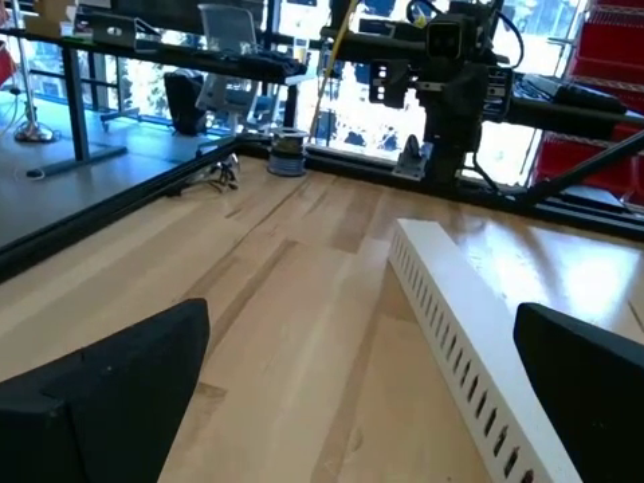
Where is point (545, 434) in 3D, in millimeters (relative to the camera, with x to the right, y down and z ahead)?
(125, 108, 238)

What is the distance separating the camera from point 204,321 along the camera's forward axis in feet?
0.342

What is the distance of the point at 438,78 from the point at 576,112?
83.7 cm

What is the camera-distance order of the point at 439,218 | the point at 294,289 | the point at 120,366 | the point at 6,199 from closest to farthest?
the point at 120,366, the point at 294,289, the point at 439,218, the point at 6,199

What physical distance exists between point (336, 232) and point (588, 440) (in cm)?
47.6

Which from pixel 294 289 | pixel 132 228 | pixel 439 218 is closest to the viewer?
pixel 294 289

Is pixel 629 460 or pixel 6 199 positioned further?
pixel 6 199

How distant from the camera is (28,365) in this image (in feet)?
0.963

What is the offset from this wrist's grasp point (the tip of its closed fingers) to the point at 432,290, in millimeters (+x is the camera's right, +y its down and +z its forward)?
(86, 23, 271)

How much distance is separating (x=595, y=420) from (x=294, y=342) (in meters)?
0.284

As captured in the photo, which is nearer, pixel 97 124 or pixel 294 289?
pixel 294 289

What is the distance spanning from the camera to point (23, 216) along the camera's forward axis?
2.133 m

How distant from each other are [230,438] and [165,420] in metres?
0.200

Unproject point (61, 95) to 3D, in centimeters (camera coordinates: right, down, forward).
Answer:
(-213.3, -118.9, 355.0)

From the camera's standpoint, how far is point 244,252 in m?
0.468

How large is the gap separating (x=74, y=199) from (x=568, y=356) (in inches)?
107.26

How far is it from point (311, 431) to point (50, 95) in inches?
163.30

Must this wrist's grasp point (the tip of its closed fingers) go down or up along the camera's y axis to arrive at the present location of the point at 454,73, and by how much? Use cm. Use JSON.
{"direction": "up", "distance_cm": 23.3}

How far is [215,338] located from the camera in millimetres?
341

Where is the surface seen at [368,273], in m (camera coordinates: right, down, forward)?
(0.050, 0.034, 0.467)

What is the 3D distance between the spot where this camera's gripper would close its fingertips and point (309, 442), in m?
0.192

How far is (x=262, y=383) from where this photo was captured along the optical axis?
30.7 cm

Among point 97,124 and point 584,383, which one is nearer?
point 584,383

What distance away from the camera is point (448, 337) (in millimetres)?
340

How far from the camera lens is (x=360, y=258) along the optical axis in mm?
497

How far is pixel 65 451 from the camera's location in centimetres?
5.7

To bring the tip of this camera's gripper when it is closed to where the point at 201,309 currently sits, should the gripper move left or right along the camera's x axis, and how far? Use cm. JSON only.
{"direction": "left", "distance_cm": 3.9}
